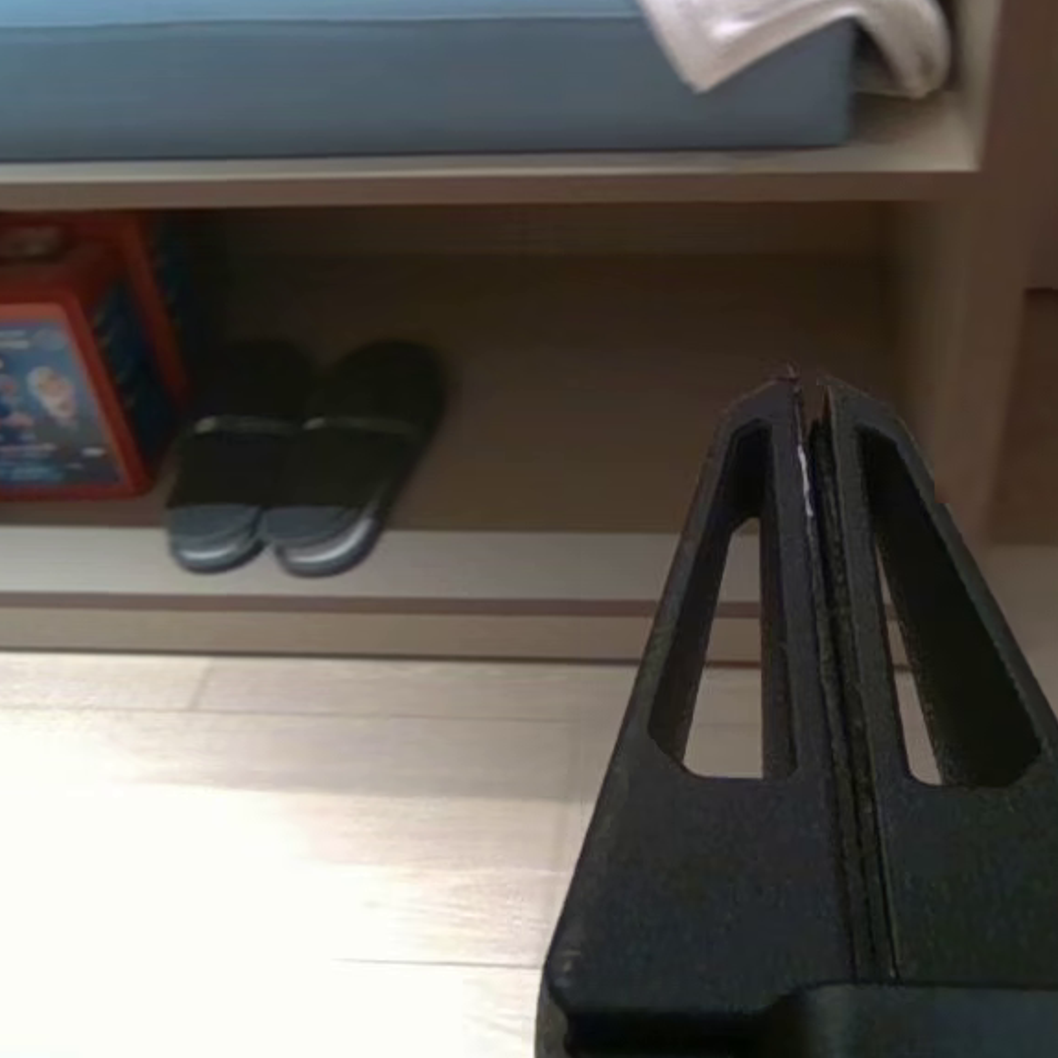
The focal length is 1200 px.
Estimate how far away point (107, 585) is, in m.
0.937
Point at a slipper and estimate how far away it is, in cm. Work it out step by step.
Location: (358, 446)
Edges: (302, 431), (404, 484)
Apparent span = √((404 − 302)² + (484 − 431)²) = 115 px
True span ≈ 10.1 cm
Distance from the camera = focal length × true span ÷ apparent span = 1200 × 10.1 ÷ 115 = 105.4 cm
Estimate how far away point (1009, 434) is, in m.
1.133
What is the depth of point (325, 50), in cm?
66.9
